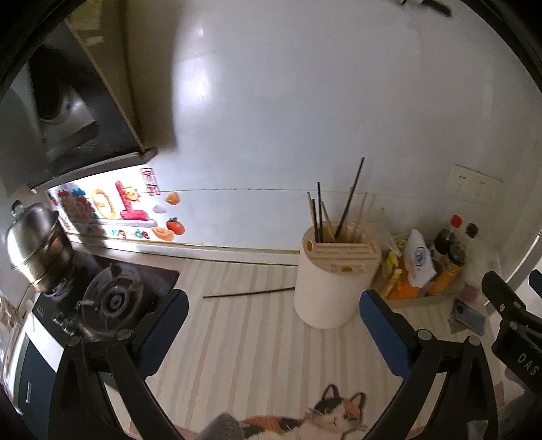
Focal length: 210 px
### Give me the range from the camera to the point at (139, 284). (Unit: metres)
0.441

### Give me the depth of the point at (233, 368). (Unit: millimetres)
347

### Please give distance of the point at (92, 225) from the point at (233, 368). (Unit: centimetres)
66.3

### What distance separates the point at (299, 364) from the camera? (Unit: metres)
0.347

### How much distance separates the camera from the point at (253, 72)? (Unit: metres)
0.271

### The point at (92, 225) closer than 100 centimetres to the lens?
yes

